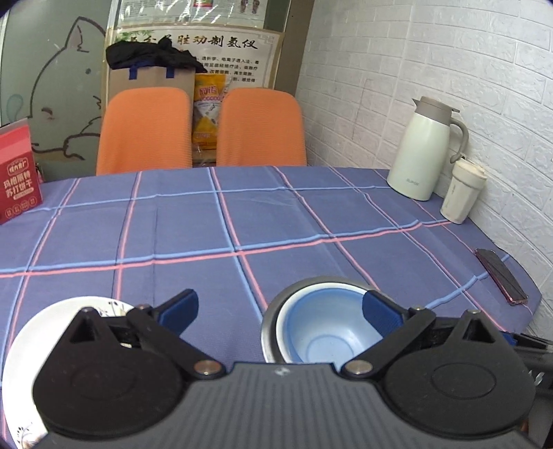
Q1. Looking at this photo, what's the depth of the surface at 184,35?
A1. 37 in

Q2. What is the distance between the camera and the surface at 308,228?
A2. 16 in

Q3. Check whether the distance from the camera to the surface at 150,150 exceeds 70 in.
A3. no

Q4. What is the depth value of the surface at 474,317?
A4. 3 in

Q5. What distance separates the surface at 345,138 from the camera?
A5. 39 in

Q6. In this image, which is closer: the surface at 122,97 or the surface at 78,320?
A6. the surface at 78,320

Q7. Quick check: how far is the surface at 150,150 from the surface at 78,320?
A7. 35 in

